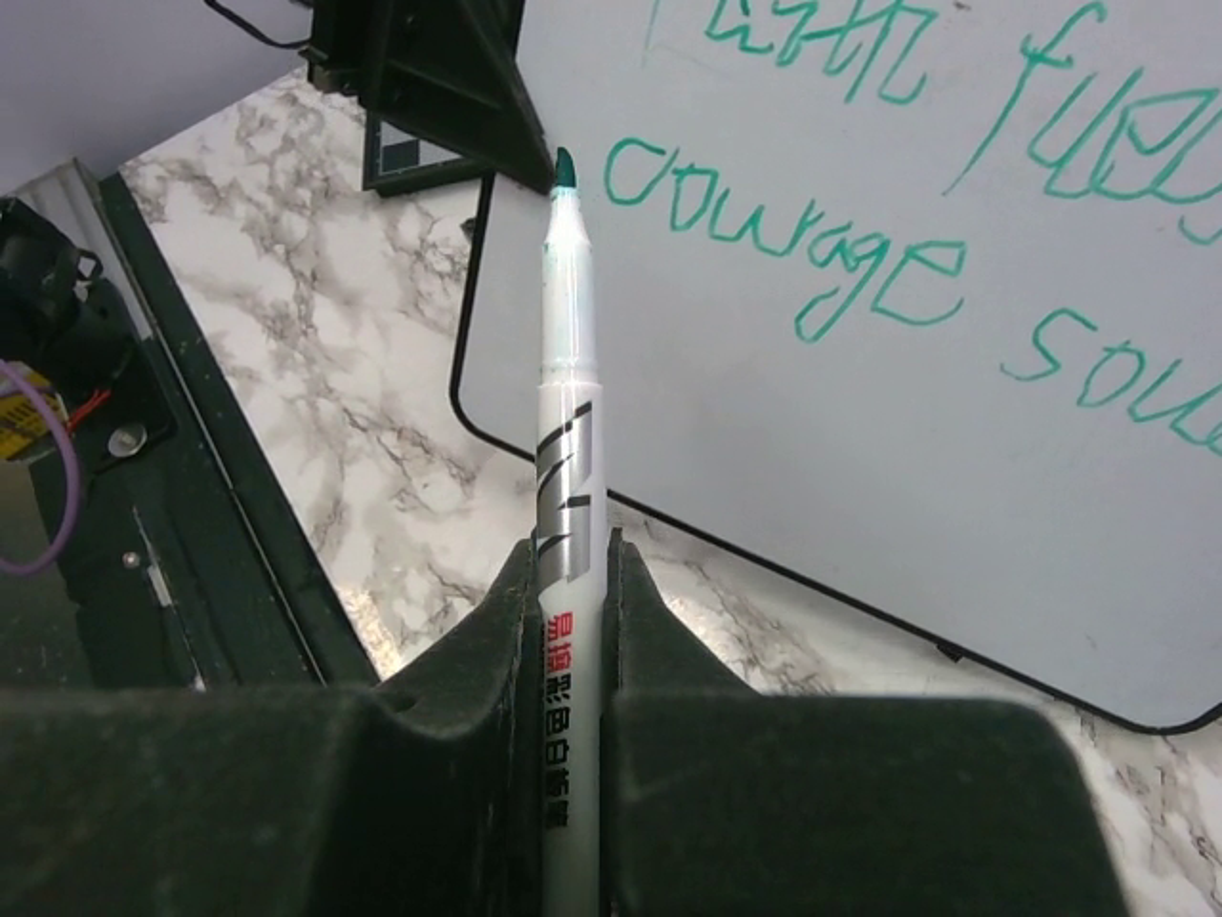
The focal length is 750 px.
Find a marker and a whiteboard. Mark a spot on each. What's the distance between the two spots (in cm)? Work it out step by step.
Marker: pixel (569, 533), depth: about 10.9 cm
Whiteboard: pixel (905, 237), depth: about 28.6 cm
Gap across the image: about 15.2 cm
Depth gap = 28.6 - 10.9 = 17.7 cm
Straight-line distance = sqrt(gap across the image^2 + depth gap^2) = sqrt(15.2^2 + 17.7^2) = 23.3 cm
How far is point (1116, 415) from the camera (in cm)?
29.3
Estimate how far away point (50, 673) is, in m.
0.491
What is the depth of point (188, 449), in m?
0.563
